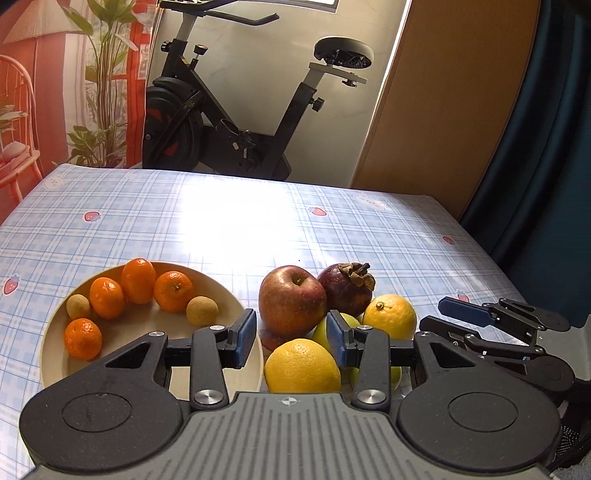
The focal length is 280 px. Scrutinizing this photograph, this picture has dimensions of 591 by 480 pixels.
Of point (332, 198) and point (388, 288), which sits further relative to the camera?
point (332, 198)

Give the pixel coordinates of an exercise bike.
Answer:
(229, 122)

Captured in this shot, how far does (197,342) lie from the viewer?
0.295 ft

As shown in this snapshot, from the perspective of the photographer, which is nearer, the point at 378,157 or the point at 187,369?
the point at 187,369

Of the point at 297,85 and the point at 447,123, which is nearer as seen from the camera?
the point at 447,123

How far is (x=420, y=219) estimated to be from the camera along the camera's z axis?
0.526m

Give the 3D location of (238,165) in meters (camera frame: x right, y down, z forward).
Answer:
(-0.224, -0.340, 1.068)

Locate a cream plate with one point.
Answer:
[55,355]

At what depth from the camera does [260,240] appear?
14.35 inches

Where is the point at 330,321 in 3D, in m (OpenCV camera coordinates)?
(0.019, 0.036, 0.139)

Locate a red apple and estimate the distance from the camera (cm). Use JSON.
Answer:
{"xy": [292, 301], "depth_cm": 22.9}

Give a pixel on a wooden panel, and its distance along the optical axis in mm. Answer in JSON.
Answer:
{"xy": [443, 111], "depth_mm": 516}

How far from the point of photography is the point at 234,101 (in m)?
1.199

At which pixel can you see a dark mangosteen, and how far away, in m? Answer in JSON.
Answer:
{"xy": [345, 286], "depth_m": 0.263}

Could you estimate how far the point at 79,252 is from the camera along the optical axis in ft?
0.884

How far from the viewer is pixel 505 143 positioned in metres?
0.488

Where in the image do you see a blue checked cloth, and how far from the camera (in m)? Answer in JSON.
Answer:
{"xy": [240, 222], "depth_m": 0.386}

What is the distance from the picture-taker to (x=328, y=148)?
1.230m

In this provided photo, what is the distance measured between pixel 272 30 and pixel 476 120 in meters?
0.971

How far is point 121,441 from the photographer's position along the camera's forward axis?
0.038 metres

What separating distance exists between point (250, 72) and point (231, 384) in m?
1.313

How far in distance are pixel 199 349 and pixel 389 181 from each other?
2.199 feet

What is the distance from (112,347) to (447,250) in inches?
20.59
